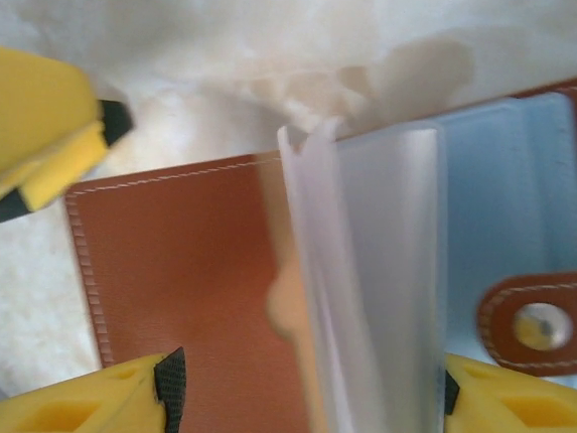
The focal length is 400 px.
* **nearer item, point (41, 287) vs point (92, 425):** Point (92, 425).
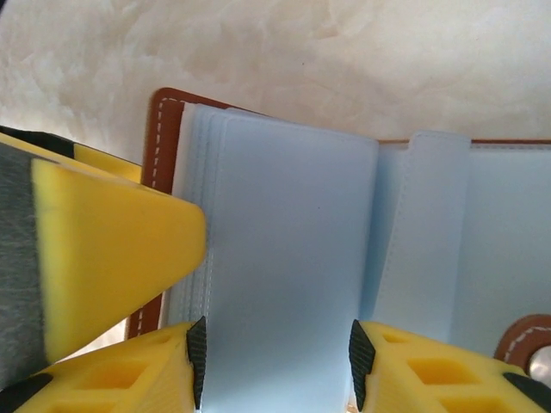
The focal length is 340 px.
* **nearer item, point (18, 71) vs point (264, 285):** Point (264, 285).
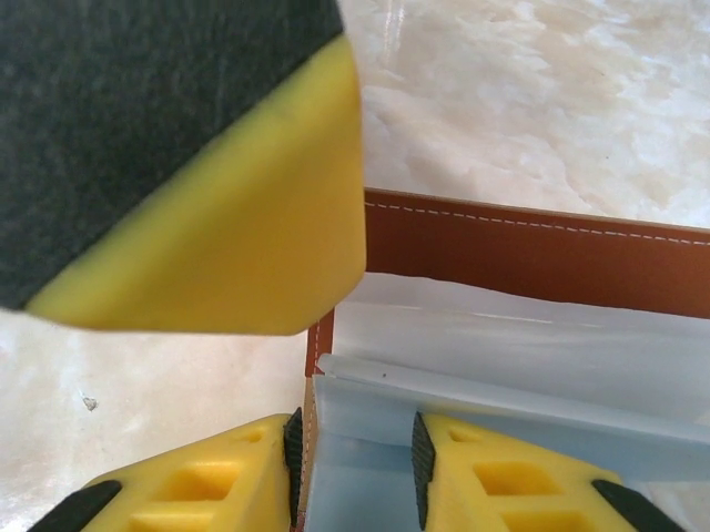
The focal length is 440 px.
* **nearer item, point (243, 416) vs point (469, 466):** Point (469, 466).
